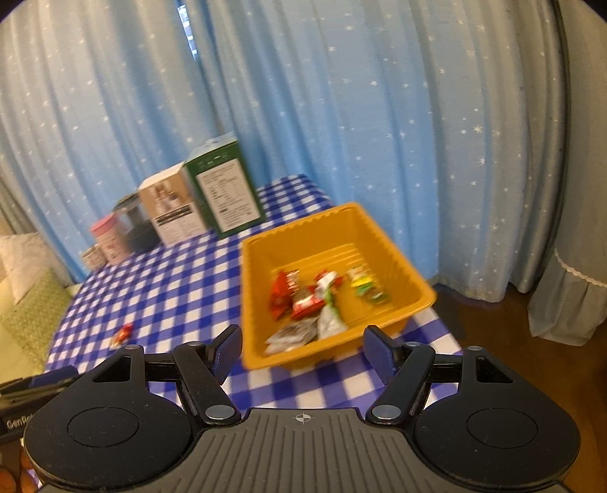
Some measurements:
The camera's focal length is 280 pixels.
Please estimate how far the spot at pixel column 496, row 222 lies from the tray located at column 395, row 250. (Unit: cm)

Approximately 82.0 centimeters.

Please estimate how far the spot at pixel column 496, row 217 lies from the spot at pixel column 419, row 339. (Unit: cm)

Approximately 85.0 centimeters.

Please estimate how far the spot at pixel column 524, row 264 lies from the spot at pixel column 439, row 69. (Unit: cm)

Approximately 89.2 centimeters.

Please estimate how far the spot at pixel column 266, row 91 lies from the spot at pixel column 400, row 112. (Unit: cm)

Approximately 42.2 centimeters.

